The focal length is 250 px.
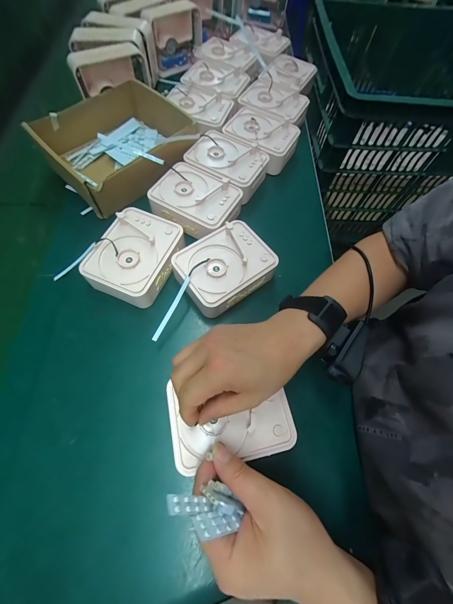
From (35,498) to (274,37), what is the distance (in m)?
0.95

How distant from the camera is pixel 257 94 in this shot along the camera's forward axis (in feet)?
1.63

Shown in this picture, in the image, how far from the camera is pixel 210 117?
0.45m

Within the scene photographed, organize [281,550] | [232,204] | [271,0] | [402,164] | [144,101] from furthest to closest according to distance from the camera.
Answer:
[271,0] > [402,164] > [144,101] > [232,204] > [281,550]

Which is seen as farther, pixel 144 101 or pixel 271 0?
pixel 271 0

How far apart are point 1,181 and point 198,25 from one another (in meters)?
0.53

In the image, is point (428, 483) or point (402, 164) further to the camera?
point (402, 164)

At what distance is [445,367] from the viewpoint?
212 millimetres

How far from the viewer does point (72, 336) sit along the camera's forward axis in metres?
0.33

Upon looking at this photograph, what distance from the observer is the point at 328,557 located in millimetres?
178

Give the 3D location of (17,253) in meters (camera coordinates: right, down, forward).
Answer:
(-0.325, -0.076, 0.384)

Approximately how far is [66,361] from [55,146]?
0.37m

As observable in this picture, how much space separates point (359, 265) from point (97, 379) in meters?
0.35

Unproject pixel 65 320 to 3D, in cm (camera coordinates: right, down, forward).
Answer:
(-21.6, 2.5, 33.2)

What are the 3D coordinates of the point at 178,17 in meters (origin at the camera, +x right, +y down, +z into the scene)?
(-0.099, -0.580, 0.504)

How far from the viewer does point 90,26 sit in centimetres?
46.4

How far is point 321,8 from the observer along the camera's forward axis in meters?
0.61

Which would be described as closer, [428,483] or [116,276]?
[428,483]

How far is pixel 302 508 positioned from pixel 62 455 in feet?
0.82

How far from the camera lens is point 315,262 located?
1.309 feet

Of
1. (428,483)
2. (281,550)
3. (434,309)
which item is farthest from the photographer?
(434,309)

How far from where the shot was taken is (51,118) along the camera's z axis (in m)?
0.40

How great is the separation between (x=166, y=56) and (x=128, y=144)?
275 millimetres
